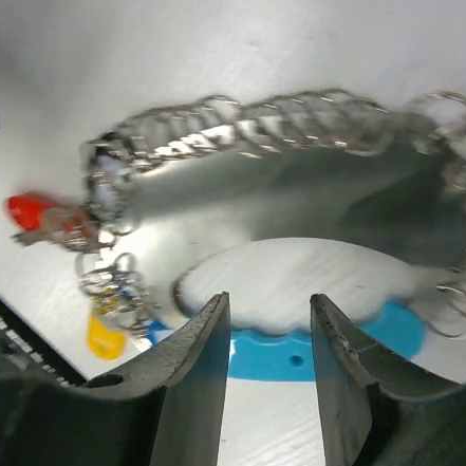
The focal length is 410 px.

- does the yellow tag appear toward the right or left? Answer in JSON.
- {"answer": "left"}
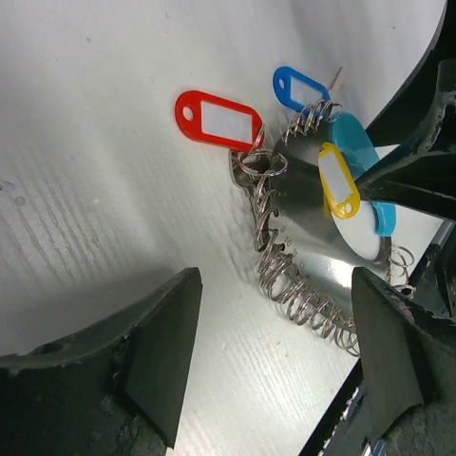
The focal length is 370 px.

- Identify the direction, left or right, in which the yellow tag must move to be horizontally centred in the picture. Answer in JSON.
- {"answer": "left"}
